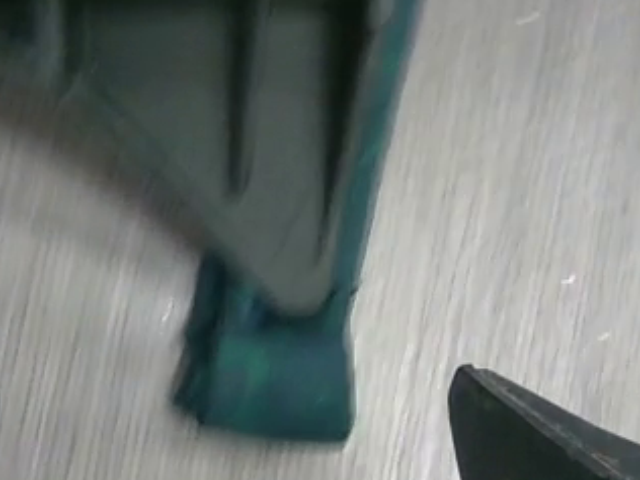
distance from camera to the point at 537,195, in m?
~0.231 m.

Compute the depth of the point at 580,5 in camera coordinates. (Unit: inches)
~9.6 in.

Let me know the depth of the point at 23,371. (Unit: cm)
~18.3 cm.

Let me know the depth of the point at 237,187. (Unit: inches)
~6.6 in.

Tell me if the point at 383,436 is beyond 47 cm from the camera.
No.

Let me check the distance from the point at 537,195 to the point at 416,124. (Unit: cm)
~4.0 cm.

